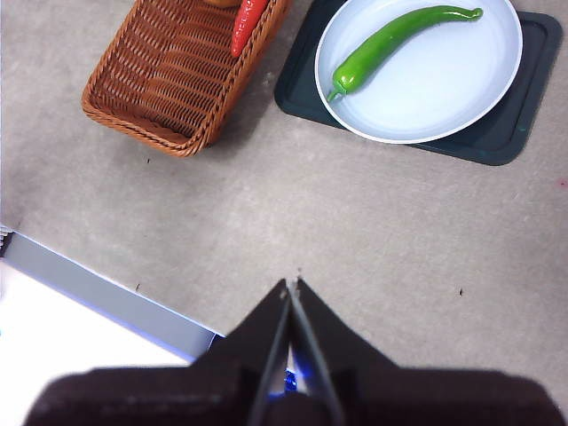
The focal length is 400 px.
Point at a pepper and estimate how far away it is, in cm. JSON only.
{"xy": [351, 74], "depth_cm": 41.1}
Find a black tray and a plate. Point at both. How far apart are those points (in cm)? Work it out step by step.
Black tray: pixel (493, 141), depth ≈ 38.2 cm
Plate: pixel (454, 70), depth ≈ 40.6 cm
Offset across the image ≈ 8.1 cm
Depth offset = 40.6 - 38.2 = 2.4 cm
Distance = sqrt(offset across the image^2 + depth offset^2) = sqrt(8.1^2 + 2.4^2) = 8.4 cm
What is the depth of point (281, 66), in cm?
48.3
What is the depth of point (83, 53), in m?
0.60
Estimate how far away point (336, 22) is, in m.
0.44
